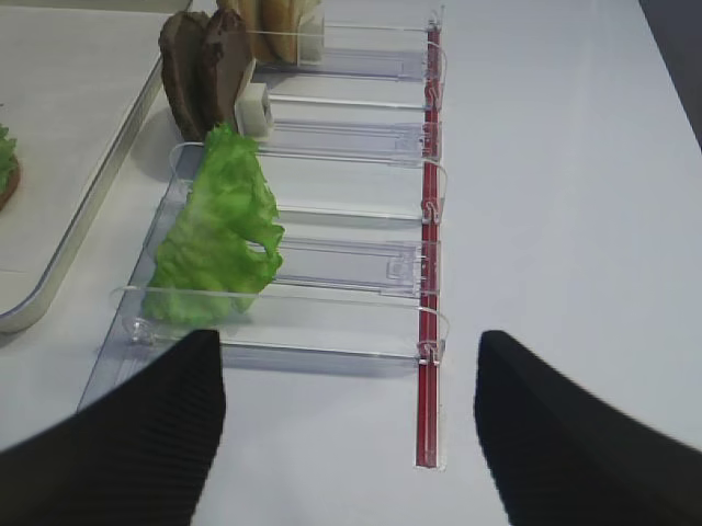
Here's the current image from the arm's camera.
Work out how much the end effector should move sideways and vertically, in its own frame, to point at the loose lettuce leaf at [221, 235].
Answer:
Move the gripper 6.9 cm to the left and 3.1 cm down.
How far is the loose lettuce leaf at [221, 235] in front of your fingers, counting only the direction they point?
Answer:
About 16.3 cm, forward only.
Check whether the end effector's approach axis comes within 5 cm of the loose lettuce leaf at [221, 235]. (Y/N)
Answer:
N
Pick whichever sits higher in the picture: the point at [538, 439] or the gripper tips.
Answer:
In the picture, the gripper tips appear higher than the point at [538, 439].
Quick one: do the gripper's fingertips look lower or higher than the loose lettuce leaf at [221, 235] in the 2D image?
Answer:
The gripper's fingertips are lower in the 2D image.
